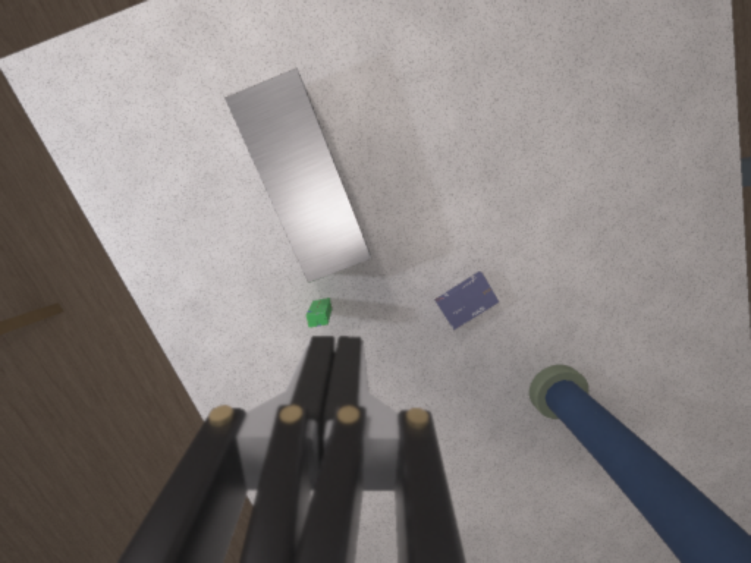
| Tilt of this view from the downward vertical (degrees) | 14 deg |
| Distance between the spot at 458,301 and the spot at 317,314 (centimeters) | 20.4 centimeters |
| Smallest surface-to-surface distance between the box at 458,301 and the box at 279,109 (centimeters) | 12.0 centimeters |
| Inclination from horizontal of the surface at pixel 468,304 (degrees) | 0 deg |
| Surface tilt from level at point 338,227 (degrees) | 0 deg |
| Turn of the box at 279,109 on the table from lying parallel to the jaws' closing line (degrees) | 68 deg |
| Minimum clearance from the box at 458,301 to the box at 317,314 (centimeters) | 15.3 centimeters |
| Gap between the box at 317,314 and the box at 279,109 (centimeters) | 3.9 centimeters |
